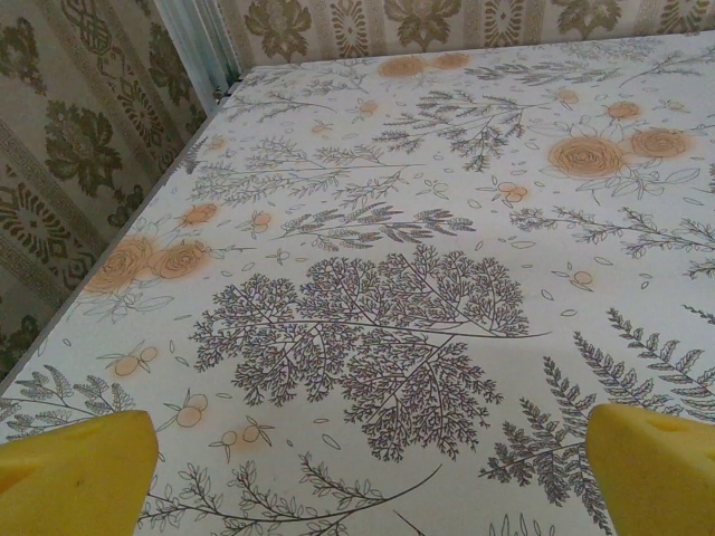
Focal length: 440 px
(1) Along the viewing direction, how far away is pixel 583,300 (cm)?
Solution: 18.9
(2) What's the distance to pixel 285,498 from the camera position (cm)?
Solution: 15.6
(3) How far are pixel 35,283 and pixel 285,498 from each other (cm)?
Solution: 25.1
(4) I'd like the distance from the camera to pixel 230,131. In cm, please.
Solution: 34.2
(5) Along the camera's optical axis, how much farther is pixel 125,108 than pixel 404,314 (cm)?
Solution: 16.6
